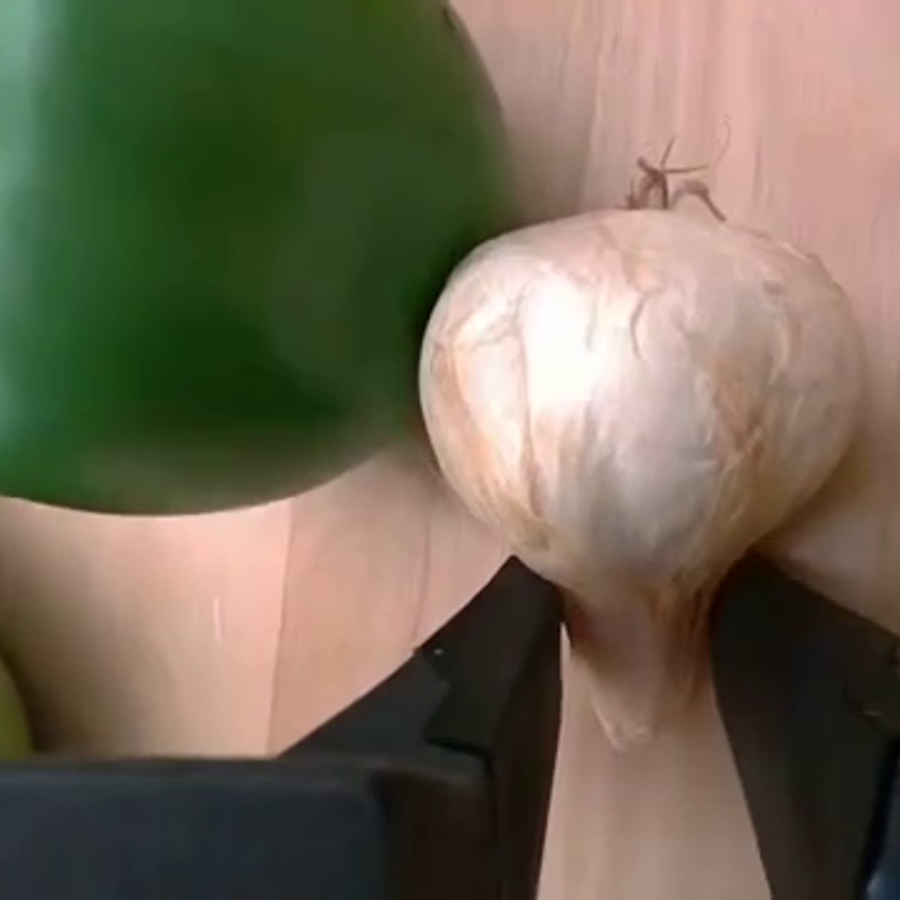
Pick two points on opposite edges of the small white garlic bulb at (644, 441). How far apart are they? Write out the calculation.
Physical span ≈ 4.2 cm
Opposite edges: (502, 531), (851, 312)
Span in pixels = √((851 - 502)² + (531 - 312)²) = 412 px
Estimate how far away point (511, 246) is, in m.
0.083
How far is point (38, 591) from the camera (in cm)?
16.1
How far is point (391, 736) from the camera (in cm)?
6.1
